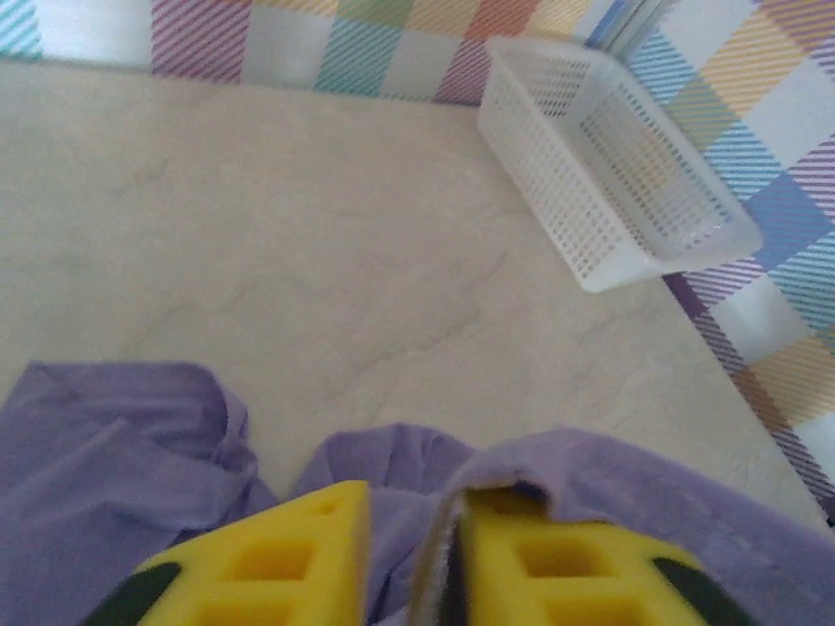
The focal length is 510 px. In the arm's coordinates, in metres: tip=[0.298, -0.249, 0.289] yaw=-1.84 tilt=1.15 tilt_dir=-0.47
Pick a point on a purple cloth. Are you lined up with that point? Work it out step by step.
Purple cloth: at (125, 457)
Where the gripper would land if it went straight down: (414, 508)
Error right in the picture ≈ -0.075 m
Error up in the picture ≈ 0.091 m
Picture right, in the arm's axes = (cos(yaw), sin(yaw)) = (cos(-1.84), sin(-1.84)) = (-0.266, -0.964)
Picture up, in the arm's axes = (-sin(yaw), cos(yaw)) = (0.964, -0.266)
Move = error right * picture right + error up * picture up = -0.075 * (-0.266, -0.964) + 0.091 * (0.964, -0.266) = (0.108, 0.048) m
Goal = tip + move = (0.298, -0.249) + (0.108, 0.048) = (0.406, -0.201) m
Distance to move = sqrt(0.108^2 + 0.048^2) = 0.118 m
Lined up (within 0.02 m)? 0.118 >= 0.02, so no
